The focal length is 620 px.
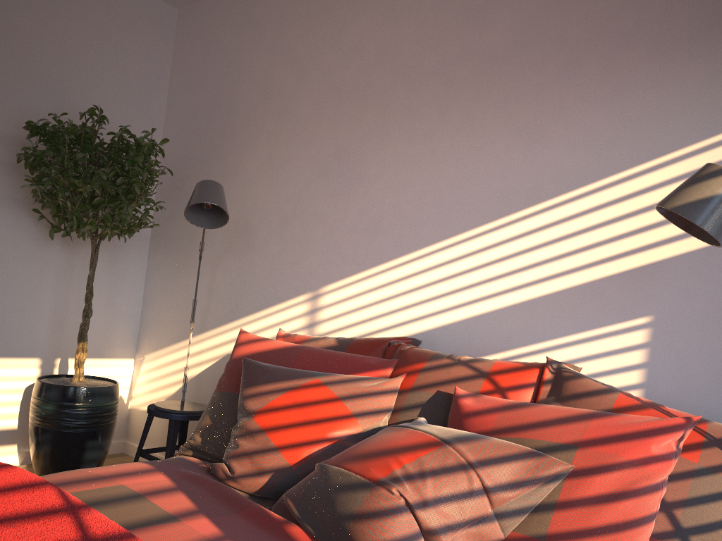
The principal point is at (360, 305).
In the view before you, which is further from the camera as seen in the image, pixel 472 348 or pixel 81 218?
pixel 81 218

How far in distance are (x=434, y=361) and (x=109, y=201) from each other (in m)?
1.97

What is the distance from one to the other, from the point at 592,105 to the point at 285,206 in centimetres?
162

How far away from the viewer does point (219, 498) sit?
181 cm

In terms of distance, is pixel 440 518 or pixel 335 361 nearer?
pixel 440 518

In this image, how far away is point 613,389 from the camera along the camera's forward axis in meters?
2.01

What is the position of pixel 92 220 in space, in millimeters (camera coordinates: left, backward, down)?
(1377, -3196, -430)

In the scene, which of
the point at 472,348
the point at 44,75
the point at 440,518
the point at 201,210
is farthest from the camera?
the point at 44,75

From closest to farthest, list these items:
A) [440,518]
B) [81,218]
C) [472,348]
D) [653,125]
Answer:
[440,518] → [653,125] → [472,348] → [81,218]

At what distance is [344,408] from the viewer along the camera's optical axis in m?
2.12

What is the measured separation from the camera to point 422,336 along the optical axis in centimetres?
273

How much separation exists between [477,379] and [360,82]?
1.66 m

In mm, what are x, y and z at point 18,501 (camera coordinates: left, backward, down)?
(758, -1382, 437)

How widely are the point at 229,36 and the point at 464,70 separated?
1.70m

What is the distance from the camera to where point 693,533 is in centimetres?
162

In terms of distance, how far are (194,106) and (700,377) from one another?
319 centimetres

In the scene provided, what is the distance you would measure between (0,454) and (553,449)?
3.12 meters

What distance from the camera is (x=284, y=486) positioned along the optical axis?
194cm

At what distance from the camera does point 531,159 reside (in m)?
2.48

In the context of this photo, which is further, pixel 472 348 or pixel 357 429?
pixel 472 348

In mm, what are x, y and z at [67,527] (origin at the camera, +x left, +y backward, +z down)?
(590, -1254, 449)

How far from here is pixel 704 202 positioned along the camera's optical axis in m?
1.54

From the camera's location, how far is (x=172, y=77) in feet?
13.3
